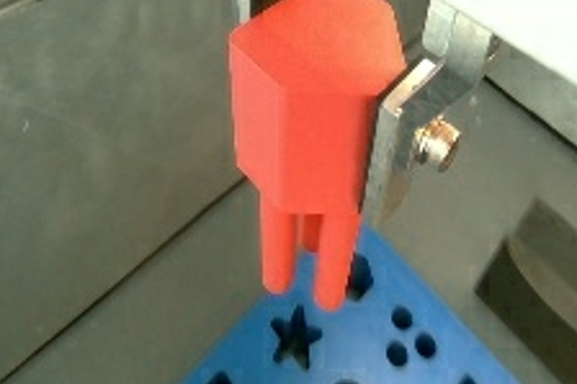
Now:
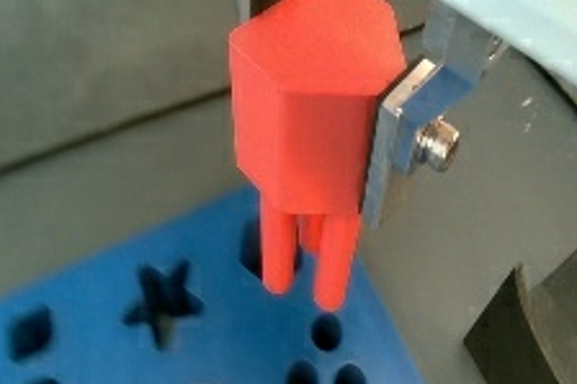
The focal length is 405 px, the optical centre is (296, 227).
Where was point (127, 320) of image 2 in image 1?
[276, 359]
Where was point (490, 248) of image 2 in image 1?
[475, 221]
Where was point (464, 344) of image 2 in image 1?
[475, 293]
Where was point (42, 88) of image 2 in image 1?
[133, 213]
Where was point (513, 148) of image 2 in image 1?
[473, 141]
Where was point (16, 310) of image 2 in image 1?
[201, 380]
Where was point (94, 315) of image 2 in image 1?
[254, 364]
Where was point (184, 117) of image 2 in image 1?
[235, 196]
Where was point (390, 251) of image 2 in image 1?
[411, 247]
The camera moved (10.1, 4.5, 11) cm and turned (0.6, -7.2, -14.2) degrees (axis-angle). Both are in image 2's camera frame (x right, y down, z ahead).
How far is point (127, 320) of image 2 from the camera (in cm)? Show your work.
Same point in image 1: (276, 359)
Lens distortion: small, but non-square pixels can throw off triangulation
Depth ~ 23.1 cm
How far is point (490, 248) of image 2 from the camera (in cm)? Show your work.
Same point in image 1: (475, 221)
Lens distortion: small
Corrected for the turn = (475, 221) rotated by (-0.6, 7.2, 14.2) degrees = (534, 279)
Disparity in x = 534 - 490 = 44 px
Pixels from centre = 534 - 296 = 238 px
Depth = (focal length * move right - pixels from centre * move ahead) / disparity = (405 * 10.1 - 238 * 11) / 44 = (4090.5 - 2618) / 44 = 1472.5 / 44 = 33.5 cm
